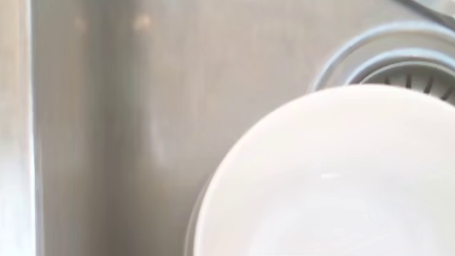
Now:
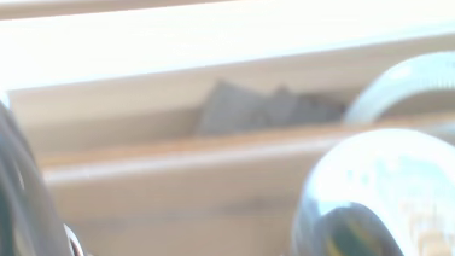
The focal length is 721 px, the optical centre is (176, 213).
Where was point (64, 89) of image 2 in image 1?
out of view
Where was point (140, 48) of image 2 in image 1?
out of view
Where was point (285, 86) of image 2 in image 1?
out of view
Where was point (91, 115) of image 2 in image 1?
out of view
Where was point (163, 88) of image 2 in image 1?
out of view
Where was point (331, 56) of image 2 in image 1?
out of view
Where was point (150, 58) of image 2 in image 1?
out of view
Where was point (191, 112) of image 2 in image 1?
out of view
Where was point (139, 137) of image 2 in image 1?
out of view
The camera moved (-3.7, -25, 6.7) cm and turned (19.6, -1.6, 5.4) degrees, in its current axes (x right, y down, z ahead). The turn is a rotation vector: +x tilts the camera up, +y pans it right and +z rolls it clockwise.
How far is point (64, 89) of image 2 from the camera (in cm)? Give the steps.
In image 1: out of view, so can't triangulate
Depth by eye ~ 38.9 cm
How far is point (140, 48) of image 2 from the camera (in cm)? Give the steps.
In image 1: out of view, so can't triangulate
Depth by eye ~ 38.3 cm
